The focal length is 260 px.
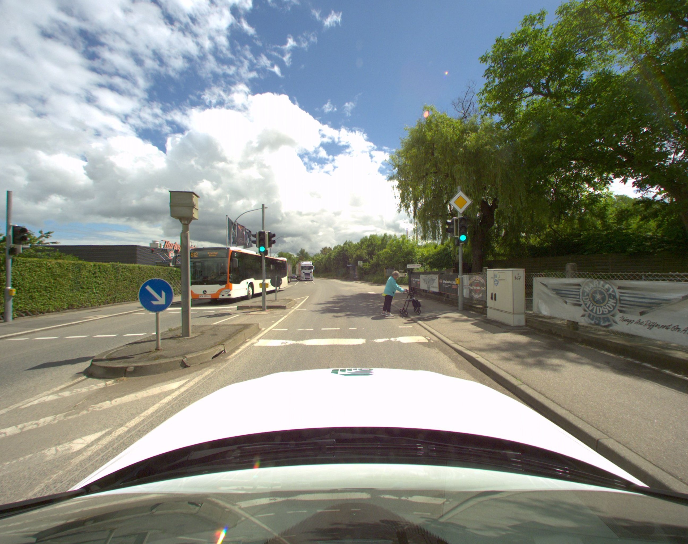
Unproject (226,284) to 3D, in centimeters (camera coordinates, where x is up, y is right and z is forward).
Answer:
(-69, -615, 1296)

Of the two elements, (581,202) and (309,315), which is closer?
(309,315)

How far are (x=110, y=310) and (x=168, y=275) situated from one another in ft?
20.4

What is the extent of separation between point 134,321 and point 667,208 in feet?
66.6

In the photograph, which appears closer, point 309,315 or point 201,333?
point 201,333

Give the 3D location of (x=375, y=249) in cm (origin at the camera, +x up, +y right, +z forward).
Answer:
(386, 486, 4690)

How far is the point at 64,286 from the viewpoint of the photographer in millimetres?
10337

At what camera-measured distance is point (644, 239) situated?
11.9m

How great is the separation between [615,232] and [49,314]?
25.2 m

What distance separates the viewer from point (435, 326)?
260 inches

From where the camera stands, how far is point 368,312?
9.52m

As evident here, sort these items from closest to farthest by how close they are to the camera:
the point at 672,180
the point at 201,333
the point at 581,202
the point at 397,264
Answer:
the point at 201,333 → the point at 672,180 → the point at 581,202 → the point at 397,264

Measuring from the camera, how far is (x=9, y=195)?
8.36 metres

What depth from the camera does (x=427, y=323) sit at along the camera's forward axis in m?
7.10

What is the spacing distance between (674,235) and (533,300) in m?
10.4

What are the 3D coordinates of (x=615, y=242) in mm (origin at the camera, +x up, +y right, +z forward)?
(1368, 13212, 12743)

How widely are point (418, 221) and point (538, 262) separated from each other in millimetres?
8211

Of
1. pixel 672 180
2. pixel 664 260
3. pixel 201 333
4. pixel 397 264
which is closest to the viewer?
pixel 201 333

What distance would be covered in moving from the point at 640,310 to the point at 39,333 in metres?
13.4

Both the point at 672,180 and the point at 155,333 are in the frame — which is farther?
the point at 672,180

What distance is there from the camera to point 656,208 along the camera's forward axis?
12.7m

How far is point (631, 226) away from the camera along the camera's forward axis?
1504cm

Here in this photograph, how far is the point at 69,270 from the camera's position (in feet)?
34.3
